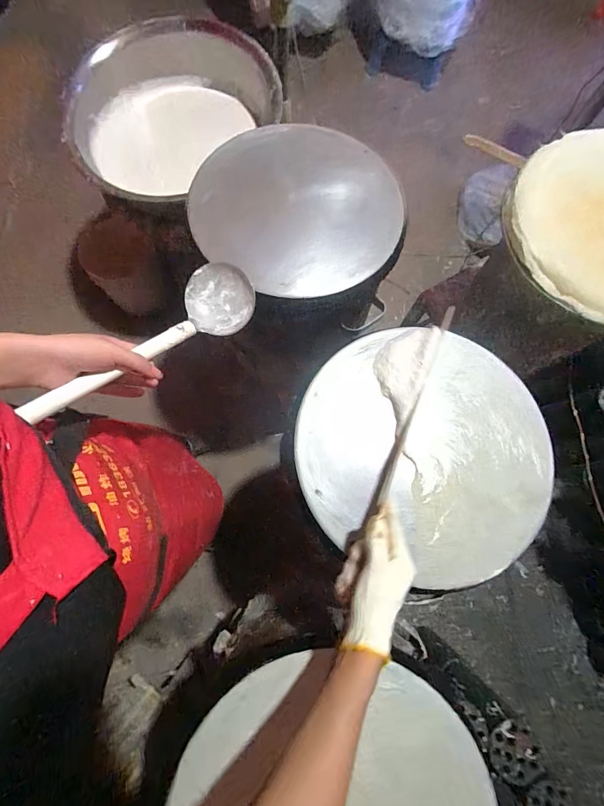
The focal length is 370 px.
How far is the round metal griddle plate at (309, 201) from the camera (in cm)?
63.8
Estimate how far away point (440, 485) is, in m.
0.513
